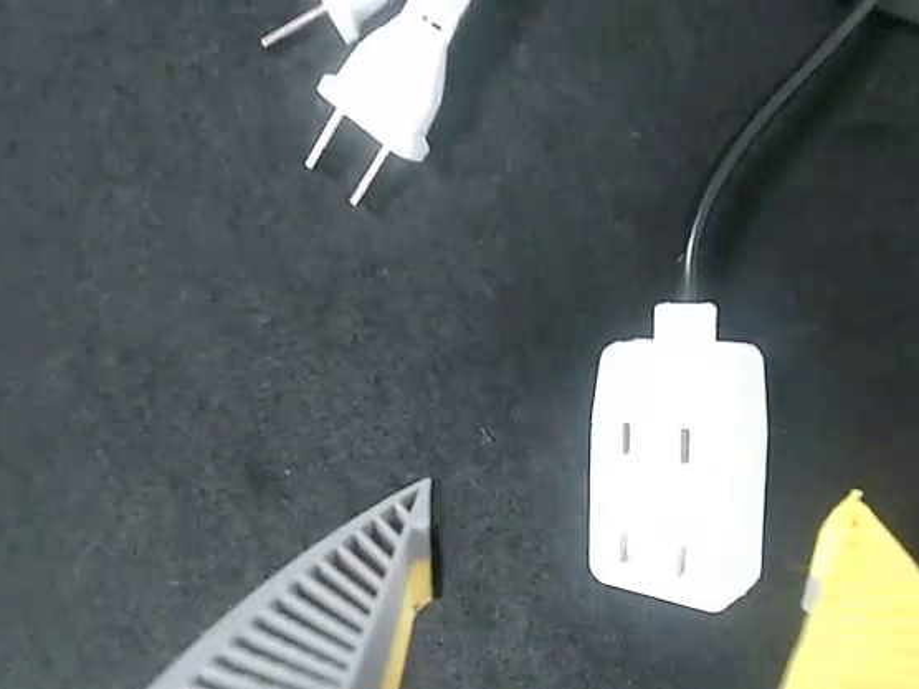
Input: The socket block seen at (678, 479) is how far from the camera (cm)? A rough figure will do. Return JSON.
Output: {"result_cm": 14}
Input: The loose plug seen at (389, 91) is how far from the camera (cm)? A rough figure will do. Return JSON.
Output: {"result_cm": 15}
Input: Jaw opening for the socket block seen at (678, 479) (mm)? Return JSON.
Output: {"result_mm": 33}
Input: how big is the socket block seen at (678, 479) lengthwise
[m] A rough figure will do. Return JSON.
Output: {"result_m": 0.06}
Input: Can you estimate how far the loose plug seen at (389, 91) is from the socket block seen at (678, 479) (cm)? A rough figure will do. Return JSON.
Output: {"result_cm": 9}
